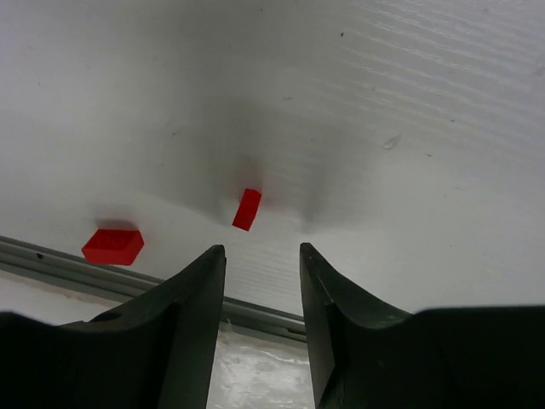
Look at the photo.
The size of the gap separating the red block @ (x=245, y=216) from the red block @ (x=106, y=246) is 2.3 inches.
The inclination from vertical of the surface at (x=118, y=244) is 5°.
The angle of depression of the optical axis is 54°.
